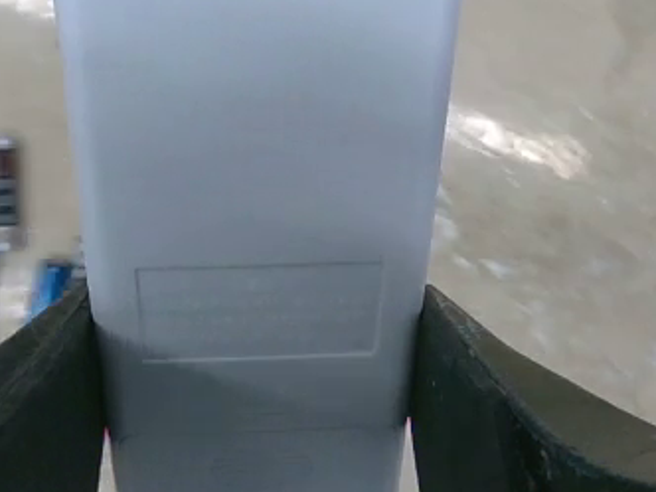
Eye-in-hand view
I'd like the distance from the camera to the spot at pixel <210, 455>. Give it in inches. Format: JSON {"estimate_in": 5}
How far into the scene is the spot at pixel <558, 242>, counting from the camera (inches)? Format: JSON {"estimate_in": 12}
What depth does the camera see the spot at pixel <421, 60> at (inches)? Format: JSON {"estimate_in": 4}
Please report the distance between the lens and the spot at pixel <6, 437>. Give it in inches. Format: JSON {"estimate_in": 3}
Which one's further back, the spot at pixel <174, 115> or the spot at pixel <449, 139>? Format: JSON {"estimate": "spot at pixel <449, 139>"}
